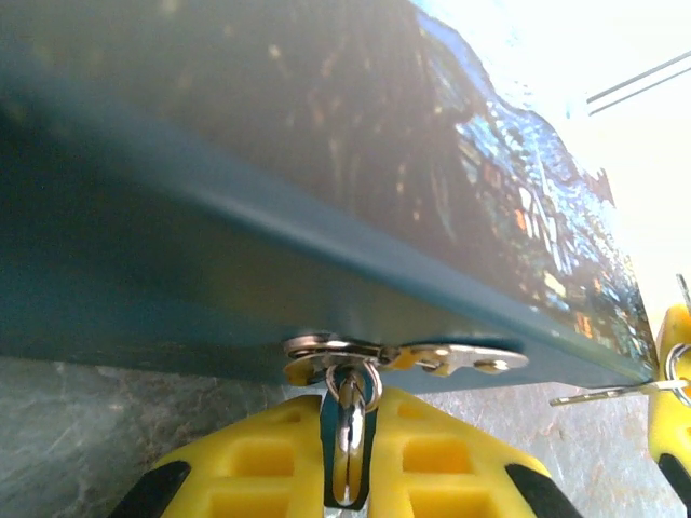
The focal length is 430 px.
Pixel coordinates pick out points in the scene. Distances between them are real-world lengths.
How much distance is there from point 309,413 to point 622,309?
69 mm

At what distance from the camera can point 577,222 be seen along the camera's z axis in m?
0.081

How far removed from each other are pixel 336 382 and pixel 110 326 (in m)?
0.037

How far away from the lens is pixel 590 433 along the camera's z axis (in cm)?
28.2

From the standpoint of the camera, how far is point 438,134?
56 millimetres

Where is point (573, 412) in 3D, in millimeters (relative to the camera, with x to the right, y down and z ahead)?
(150, 98, 270)

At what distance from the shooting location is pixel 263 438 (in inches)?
2.79

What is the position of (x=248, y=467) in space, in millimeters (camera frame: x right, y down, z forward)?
(-16, 35, 72)

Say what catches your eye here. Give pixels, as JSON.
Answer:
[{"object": "small metal key ring", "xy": [349, 401]}]

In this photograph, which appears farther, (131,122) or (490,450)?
(490,450)

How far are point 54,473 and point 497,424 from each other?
17.3 cm

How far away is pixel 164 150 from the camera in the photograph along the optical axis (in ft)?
0.112

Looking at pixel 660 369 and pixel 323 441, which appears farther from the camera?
pixel 660 369

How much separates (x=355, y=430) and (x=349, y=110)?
0.049 meters

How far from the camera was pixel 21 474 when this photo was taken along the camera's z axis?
6.9 centimetres

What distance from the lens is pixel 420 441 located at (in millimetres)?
70

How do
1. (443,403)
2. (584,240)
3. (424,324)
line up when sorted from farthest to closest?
(443,403) → (584,240) → (424,324)

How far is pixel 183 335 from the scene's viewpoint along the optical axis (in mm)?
67
